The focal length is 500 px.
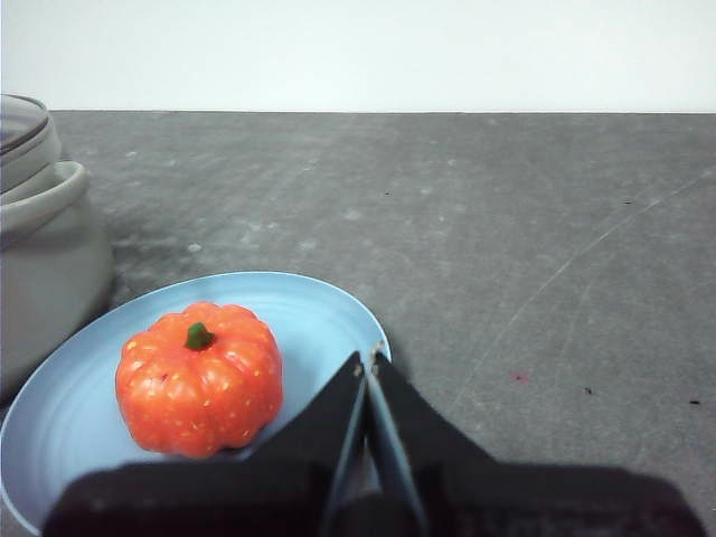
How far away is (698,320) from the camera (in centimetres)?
32.2

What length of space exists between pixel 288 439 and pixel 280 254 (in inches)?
13.78

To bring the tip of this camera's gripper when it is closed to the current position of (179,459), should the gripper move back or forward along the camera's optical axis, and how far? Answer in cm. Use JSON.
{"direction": "forward", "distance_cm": 10.8}

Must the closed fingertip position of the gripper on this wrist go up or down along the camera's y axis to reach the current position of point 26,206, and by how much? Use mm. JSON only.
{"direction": "up", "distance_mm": 55}

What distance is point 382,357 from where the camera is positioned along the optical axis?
121mm

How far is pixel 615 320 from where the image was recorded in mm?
328

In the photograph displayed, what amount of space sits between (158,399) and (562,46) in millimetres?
666

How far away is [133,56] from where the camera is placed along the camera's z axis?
819mm

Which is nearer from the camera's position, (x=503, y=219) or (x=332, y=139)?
(x=503, y=219)

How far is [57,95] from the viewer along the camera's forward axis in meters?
0.890

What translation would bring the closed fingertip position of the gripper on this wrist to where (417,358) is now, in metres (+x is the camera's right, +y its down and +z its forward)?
(0.031, 0.031, 0.177)

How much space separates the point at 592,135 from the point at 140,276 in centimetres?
53.0

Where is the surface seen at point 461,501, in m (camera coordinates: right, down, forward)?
(0.010, 0.024, 0.053)

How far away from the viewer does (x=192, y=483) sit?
0.054m

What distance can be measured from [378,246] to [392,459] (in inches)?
13.52

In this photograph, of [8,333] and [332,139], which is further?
[332,139]

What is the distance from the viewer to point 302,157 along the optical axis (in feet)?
2.041

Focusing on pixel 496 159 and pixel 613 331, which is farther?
pixel 496 159

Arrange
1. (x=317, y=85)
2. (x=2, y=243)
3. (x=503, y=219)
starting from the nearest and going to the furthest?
(x=2, y=243)
(x=503, y=219)
(x=317, y=85)

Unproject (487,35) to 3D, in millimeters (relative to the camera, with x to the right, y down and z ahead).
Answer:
(162, -313, 684)

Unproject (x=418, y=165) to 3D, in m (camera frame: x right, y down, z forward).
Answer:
(0.059, -0.117, 0.577)

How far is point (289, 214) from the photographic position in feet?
1.610

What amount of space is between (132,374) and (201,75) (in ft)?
2.274

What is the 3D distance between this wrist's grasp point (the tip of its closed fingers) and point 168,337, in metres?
0.155

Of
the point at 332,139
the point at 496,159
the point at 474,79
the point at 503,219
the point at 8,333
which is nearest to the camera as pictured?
the point at 8,333

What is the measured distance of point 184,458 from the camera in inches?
9.48
